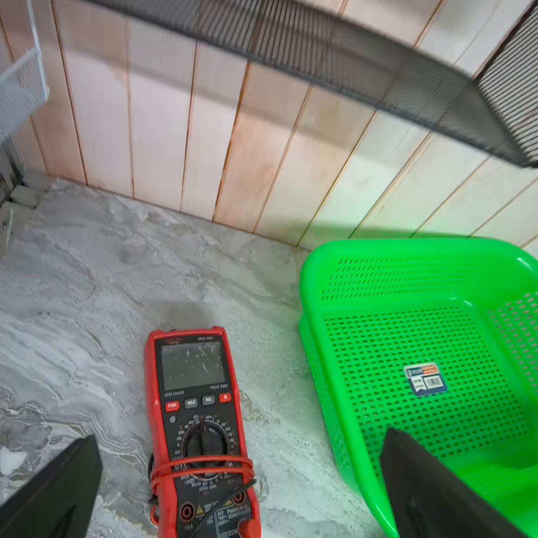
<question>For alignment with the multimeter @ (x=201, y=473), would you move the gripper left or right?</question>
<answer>Left</answer>
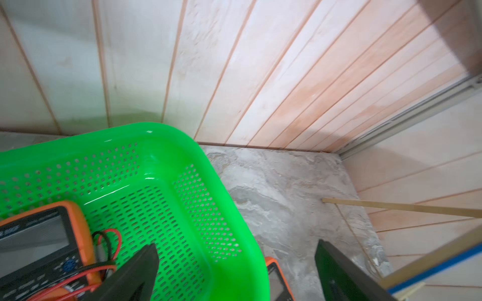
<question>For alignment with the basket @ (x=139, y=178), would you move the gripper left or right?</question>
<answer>Left</answer>
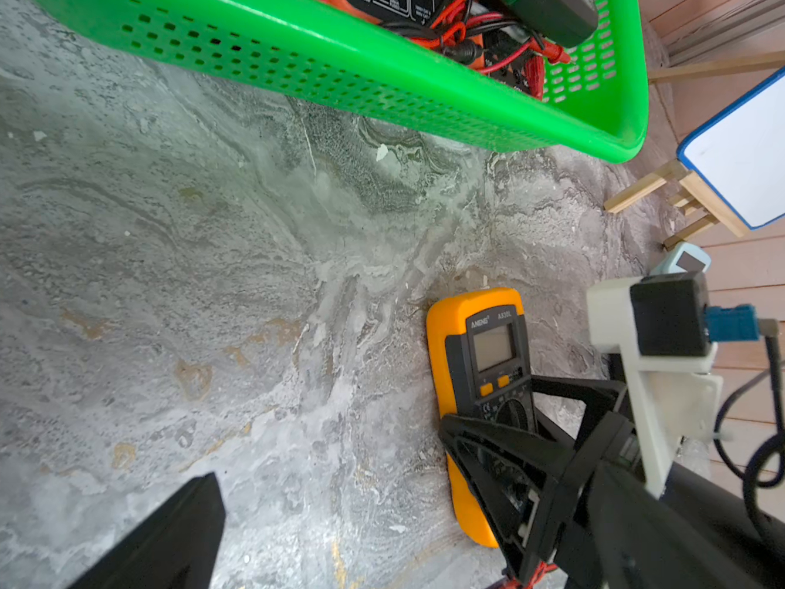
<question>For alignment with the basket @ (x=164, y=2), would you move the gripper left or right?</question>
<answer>Left</answer>
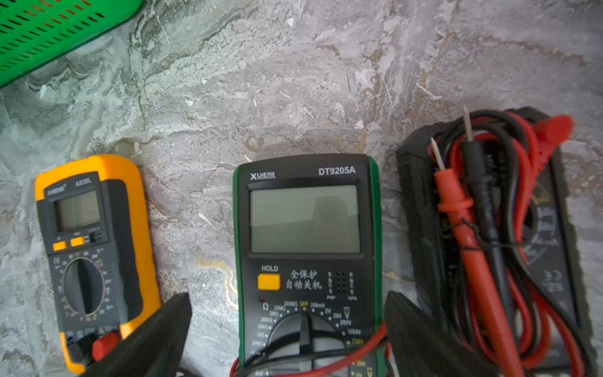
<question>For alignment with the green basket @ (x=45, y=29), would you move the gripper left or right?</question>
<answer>Left</answer>
